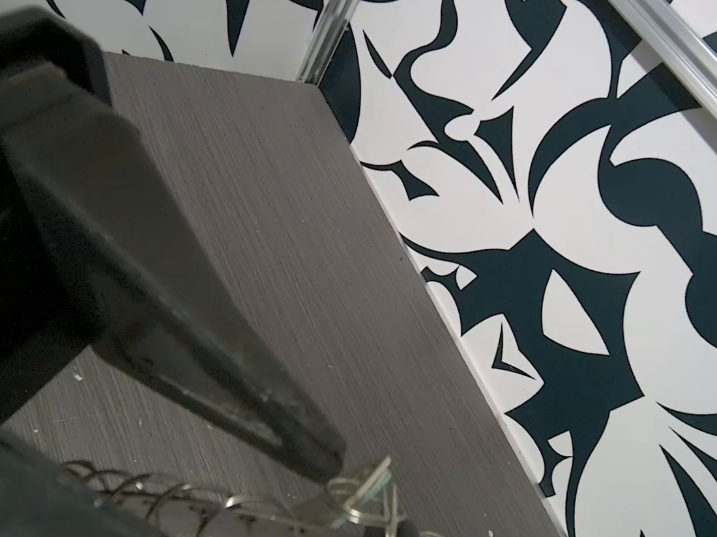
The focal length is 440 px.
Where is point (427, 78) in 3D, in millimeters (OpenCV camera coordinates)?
(106, -267, 670)

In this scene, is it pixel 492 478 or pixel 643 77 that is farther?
pixel 492 478

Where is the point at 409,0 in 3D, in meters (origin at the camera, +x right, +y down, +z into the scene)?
(0.079, -0.377, 0.680)

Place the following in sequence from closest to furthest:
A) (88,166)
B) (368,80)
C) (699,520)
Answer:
(88,166) < (699,520) < (368,80)

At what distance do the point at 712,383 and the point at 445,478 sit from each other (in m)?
0.30

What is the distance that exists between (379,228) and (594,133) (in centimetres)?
32.0

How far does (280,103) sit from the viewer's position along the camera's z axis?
2.418 ft

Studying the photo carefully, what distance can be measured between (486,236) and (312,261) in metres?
0.25

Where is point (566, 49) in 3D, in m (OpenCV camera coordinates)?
(0.246, -0.240, 0.511)

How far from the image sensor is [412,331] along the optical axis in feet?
1.98

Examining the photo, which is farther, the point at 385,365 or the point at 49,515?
the point at 385,365

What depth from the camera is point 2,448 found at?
0.07 m

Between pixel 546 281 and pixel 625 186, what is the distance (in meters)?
0.14

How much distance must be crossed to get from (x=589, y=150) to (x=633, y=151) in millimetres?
49

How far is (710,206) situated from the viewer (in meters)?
0.42

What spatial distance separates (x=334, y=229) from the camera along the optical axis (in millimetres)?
637

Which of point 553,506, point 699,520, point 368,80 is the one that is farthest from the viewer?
point 368,80

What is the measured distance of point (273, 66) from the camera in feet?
2.71

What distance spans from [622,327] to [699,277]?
9.5cm

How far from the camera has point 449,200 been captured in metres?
0.66

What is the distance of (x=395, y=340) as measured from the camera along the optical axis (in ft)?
1.90

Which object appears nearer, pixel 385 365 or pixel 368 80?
pixel 385 365

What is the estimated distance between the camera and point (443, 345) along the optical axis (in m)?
0.61
